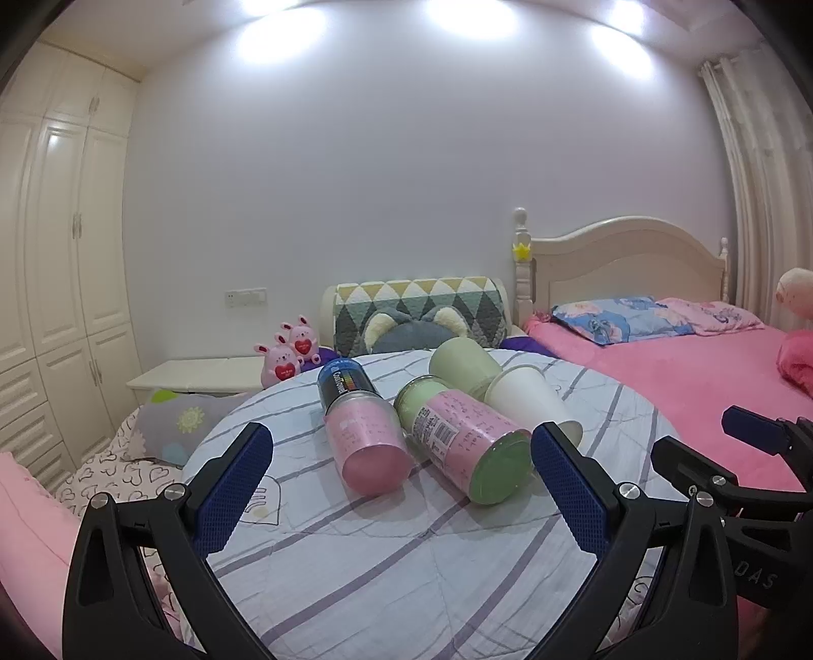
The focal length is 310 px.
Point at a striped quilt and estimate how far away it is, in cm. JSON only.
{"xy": [416, 571], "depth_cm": 14.9}
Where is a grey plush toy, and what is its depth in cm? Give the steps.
Position in the image: (391, 331)
Edge pixels: (363, 333), (466, 323)
Span in the image = sqrt((466 - 363)**2 + (333 - 323)**2) = 103 px
True span ~ 36.3 cm
Depth = focal length * true span / span in the image = 310 * 36.3 / 103 = 109.3 cm
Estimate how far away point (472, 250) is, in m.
1.30
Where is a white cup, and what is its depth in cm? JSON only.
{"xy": [521, 393], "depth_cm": 26.2}
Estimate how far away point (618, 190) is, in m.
1.19
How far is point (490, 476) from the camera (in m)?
0.19
